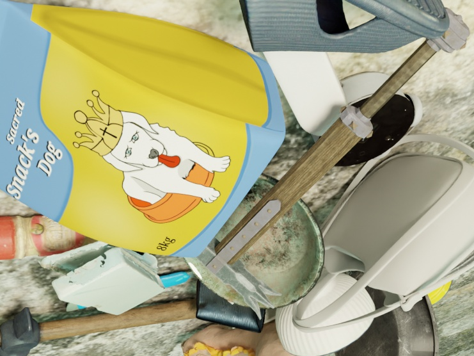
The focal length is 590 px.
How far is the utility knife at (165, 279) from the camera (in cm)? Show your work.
Opposite edges: (66, 305), (190, 274)
True size across the line of sight ~ 15.5 cm
Apparent size = sqrt((190 - 66)**2 + (305 - 274)**2) = 128 px
Distance from the camera = focal length * true size / apparent size = 590 * 15.5 / 128 = 71.4 cm
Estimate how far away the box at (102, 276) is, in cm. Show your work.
Opposite edges: (39, 264), (157, 264)
True size across the line of sight ~ 11.8 cm
Apparent size = 157 - 39 = 118 px
Distance from the camera = focal length * true size / apparent size = 590 * 11.8 / 118 = 59.0 cm
